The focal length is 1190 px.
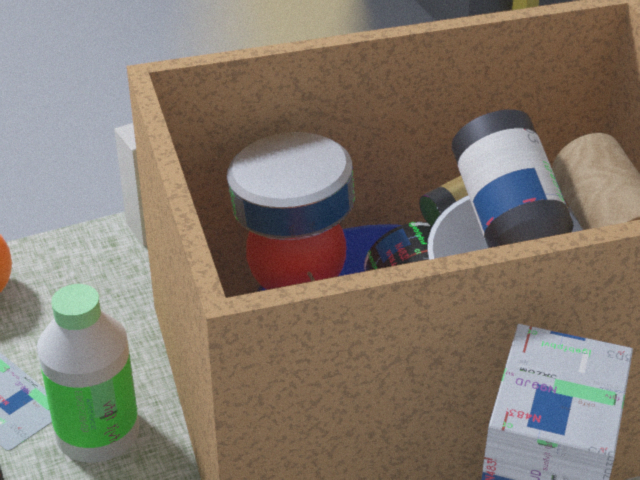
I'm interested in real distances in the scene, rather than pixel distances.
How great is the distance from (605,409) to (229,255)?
38.5 cm

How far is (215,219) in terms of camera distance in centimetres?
88.9

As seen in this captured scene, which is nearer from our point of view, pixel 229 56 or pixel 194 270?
pixel 194 270

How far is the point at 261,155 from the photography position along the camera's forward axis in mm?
815

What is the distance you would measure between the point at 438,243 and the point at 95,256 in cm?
33.4

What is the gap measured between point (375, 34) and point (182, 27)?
1890 millimetres

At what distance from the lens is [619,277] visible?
680 millimetres

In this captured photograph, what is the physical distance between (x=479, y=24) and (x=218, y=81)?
191 mm

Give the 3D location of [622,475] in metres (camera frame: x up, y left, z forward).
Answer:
(-0.159, -0.204, 0.805)

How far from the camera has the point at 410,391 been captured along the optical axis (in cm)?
69.0

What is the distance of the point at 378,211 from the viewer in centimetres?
93.0

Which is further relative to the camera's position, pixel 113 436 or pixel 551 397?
pixel 113 436

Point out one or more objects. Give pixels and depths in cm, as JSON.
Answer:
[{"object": "can", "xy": [291, 185], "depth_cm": 78.5}, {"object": "bottle", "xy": [88, 377], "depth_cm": 76.9}]

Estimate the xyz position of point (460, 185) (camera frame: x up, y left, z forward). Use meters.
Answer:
(0.038, -0.098, 0.827)

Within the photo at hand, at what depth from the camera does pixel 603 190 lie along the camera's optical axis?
73.9 centimetres

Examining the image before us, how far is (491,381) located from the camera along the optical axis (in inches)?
27.76

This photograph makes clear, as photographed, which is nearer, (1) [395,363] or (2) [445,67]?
(1) [395,363]

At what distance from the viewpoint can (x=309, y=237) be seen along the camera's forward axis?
0.81 metres
